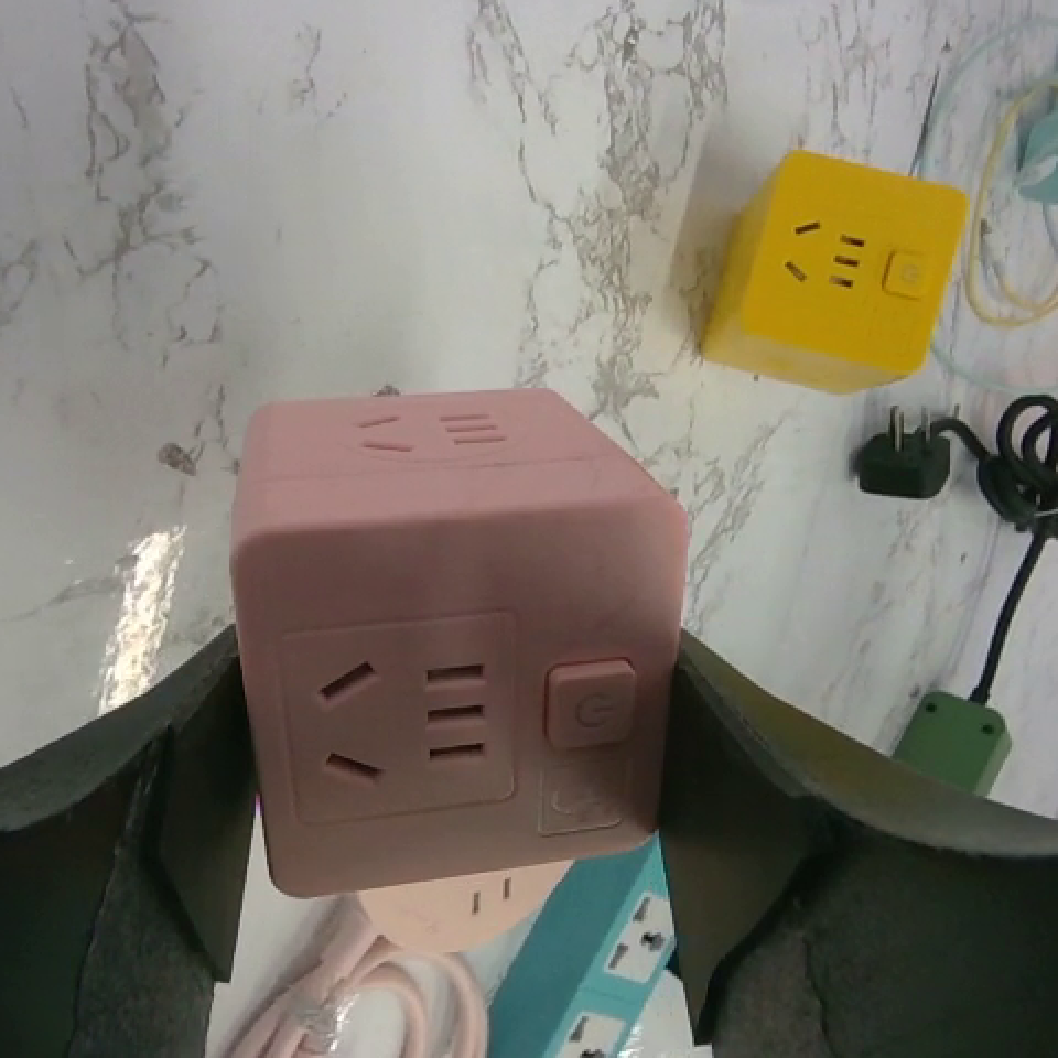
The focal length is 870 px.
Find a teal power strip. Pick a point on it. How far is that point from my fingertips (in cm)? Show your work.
Where the fingertips would meet: at (461, 640), depth ≈ 14.9 cm
Teal power strip: at (578, 986), depth ≈ 31.6 cm
Ahead = object depth - fingertip depth = 31.6 - 14.9 = 16.7 cm
Right of the fingertips ≈ 4.1 cm
Down from the fingertips ≈ 14.9 cm
Total distance = √(ahead² + right² + down²) = √(16.7² + 4.1² + 14.9²) = 22.8 cm
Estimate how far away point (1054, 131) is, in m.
0.42
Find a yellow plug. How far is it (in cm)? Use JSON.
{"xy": [843, 247], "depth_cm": 26.4}
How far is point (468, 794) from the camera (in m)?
0.12
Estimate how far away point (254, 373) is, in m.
0.22
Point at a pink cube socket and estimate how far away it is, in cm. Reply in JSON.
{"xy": [461, 563], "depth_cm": 10.6}
